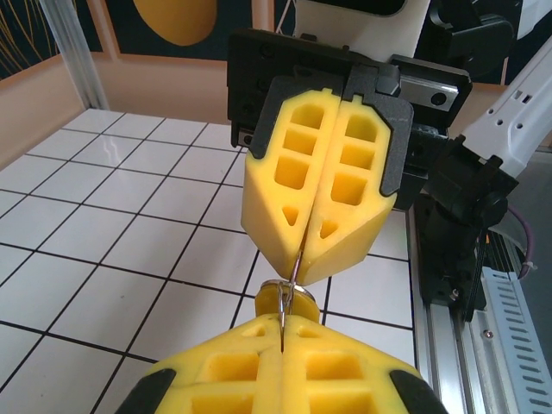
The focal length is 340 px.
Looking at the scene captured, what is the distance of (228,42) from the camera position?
0.457 feet

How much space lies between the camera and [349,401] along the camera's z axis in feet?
0.195

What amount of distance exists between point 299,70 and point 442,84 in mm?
61

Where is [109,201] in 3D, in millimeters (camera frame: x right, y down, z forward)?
(-264, -12, 542)

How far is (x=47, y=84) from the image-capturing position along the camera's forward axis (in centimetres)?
72.2

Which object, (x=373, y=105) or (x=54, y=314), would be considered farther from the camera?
(x=54, y=314)

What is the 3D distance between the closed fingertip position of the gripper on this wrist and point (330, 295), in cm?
33.4

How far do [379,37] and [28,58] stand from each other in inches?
30.93

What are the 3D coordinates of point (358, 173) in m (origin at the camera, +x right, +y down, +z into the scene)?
(0.027, -0.011, 0.111)

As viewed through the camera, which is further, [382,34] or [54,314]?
[54,314]

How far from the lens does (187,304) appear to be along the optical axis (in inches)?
15.89

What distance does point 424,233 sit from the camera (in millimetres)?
464

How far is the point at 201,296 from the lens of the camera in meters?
0.413

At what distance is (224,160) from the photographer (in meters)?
0.624

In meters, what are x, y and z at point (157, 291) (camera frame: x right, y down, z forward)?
(-0.143, 0.102, 0.417)

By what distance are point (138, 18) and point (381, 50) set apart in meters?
0.712

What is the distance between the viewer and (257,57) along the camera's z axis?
14.0 cm

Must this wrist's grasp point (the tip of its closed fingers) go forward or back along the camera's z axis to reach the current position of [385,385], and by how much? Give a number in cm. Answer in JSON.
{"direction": "back", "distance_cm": 3.4}

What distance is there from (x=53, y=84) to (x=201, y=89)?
319mm

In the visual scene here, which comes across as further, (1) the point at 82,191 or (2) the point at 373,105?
(1) the point at 82,191

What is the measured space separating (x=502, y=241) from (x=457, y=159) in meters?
0.186

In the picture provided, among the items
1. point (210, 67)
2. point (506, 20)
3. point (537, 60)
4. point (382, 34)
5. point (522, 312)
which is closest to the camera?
point (382, 34)

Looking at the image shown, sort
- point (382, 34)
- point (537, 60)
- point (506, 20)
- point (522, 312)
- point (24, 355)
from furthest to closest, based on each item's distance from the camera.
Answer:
point (522, 312), point (24, 355), point (537, 60), point (506, 20), point (382, 34)

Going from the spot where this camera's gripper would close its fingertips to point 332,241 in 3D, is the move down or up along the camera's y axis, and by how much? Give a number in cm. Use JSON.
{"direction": "up", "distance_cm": 2.5}

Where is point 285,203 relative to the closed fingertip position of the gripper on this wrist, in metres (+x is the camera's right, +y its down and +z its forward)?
(0.002, -0.036, 0.011)

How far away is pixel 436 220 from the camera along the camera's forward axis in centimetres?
42.7

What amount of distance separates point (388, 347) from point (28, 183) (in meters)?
0.614
